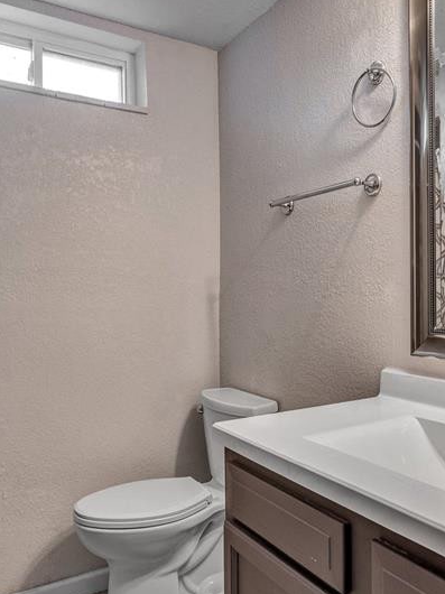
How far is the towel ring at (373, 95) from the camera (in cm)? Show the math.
Edges: (373, 61), (373, 130)
Real size ≈ 19.6 cm
Apparent size = 130 − 61 = 69 px
Focal length ≈ 540 px
Distance = focal length × real size ÷ apparent size = 540 × 19.6 ÷ 69 = 153.4 cm
